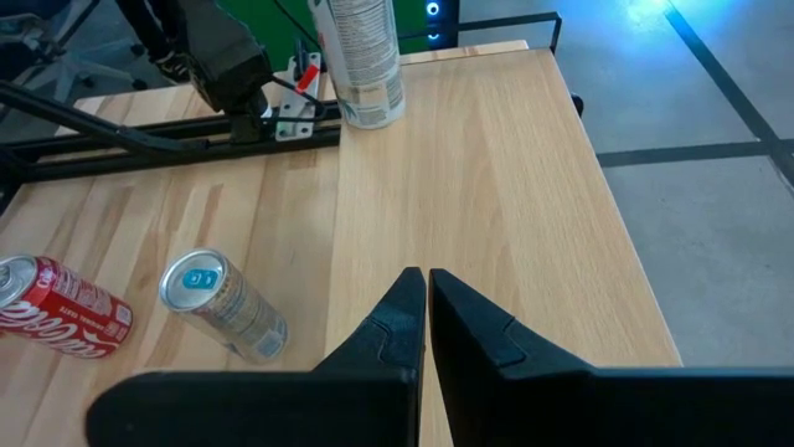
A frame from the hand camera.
> Which side of the white canned beverage located at column 354, row 22, left or right, should a spoon go if it must sit between the white canned beverage located at column 354, row 22 and the red Coca-Cola can located at column 58, row 311 in the picture?
left
> To centre the red Coca-Cola can located at column 58, row 311 in view, should the wrist camera pan right or left?
left
> After mirroring the image left-to-right, which would appear higher, the red Coca-Cola can located at column 58, row 311 or the white canned beverage located at column 354, row 22?
the white canned beverage
